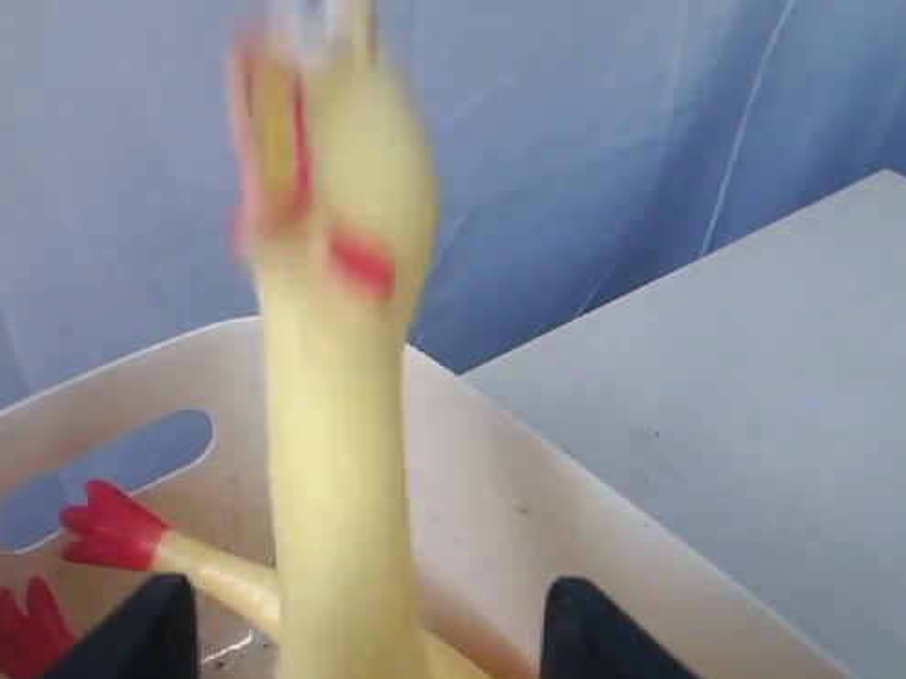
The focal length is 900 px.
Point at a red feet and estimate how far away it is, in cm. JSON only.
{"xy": [119, 531], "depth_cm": 27.0}
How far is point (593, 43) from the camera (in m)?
0.539
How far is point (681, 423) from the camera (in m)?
0.470
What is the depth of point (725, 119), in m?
0.645
